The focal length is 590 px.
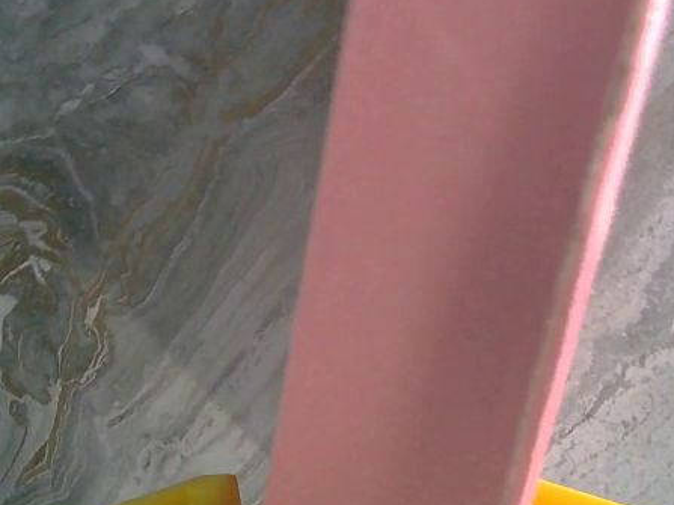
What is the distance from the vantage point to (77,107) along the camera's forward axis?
18.8cm

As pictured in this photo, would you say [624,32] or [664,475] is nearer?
[624,32]

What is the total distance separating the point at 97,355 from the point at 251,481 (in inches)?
2.67

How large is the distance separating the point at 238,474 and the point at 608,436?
4.92 inches

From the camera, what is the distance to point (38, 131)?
0.19 meters

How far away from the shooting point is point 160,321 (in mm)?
195

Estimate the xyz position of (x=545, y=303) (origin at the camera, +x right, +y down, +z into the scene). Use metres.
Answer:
(0.020, 0.005, 0.056)

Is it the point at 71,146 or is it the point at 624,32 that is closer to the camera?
the point at 624,32

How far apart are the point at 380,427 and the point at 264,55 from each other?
5.66 inches

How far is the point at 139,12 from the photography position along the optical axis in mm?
183

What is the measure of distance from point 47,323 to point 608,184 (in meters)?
0.19

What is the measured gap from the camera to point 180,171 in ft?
0.62

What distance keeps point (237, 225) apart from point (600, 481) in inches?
5.82

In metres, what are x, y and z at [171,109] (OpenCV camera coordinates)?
(-0.051, -0.044, 0.186)

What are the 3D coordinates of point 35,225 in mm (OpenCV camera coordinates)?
(-98, -9, 193)

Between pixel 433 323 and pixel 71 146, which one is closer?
pixel 433 323

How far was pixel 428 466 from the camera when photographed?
62 mm

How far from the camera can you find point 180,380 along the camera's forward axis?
0.20 meters

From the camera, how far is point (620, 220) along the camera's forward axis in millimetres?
182

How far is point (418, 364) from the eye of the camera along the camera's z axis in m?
0.06

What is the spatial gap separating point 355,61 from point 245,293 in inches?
5.33
